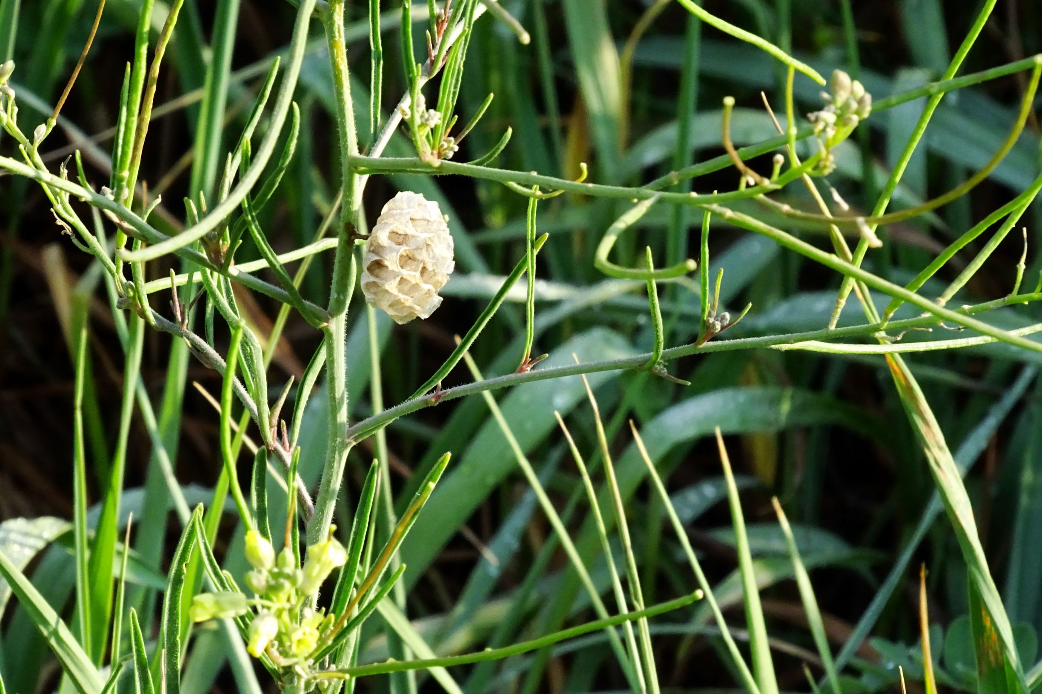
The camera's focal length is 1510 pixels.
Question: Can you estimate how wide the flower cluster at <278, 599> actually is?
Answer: 2.7 cm wide.

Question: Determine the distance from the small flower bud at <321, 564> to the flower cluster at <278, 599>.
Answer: Just about 0.9 cm.

